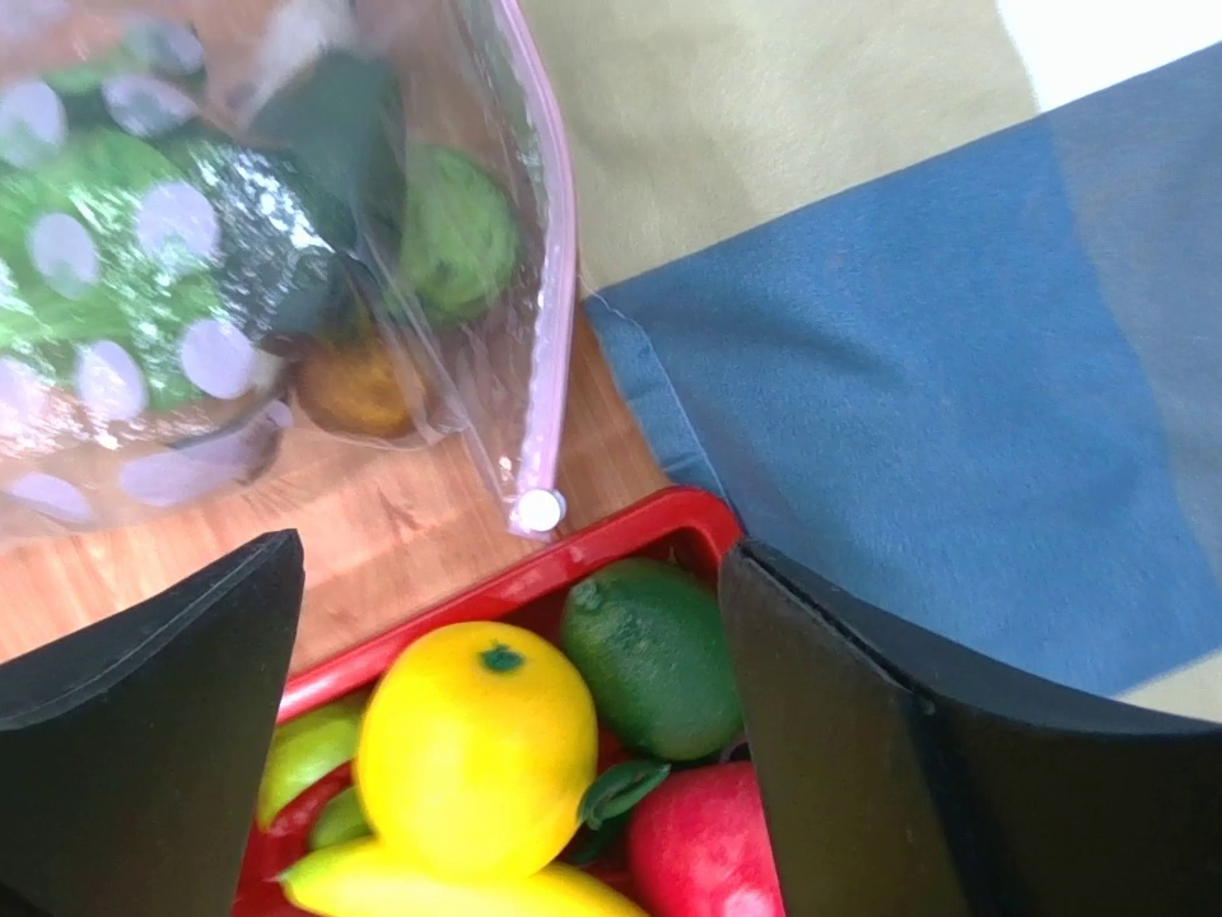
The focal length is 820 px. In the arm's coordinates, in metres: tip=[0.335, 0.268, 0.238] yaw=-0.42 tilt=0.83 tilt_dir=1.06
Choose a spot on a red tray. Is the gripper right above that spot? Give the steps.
Red tray: pixel (603, 544)
Going straight down, the gripper lands at: (463, 468)
Offset right in the picture ≈ 0.047 m
Offset up in the picture ≈ -0.023 m
Picture right, in the arm's axes = (cos(yaw), sin(yaw)) = (cos(-0.42), sin(-0.42)) = (0.913, -0.408)
Picture up, in the arm's axes = (-sin(yaw), cos(yaw)) = (0.408, 0.913)
Move = offset right × picture right + offset up × picture up = 0.047 × (0.913, -0.408) + (-0.023) × (0.408, 0.913) = (0.034, -0.040) m
New position = tip + move = (0.335, 0.268) + (0.034, -0.040) = (0.369, 0.228) m
Length of the move = √(0.034² + (-0.040)²) = 0.052 m
Lined up (within 0.02 m)? 0.052 ≥ 0.02, so no
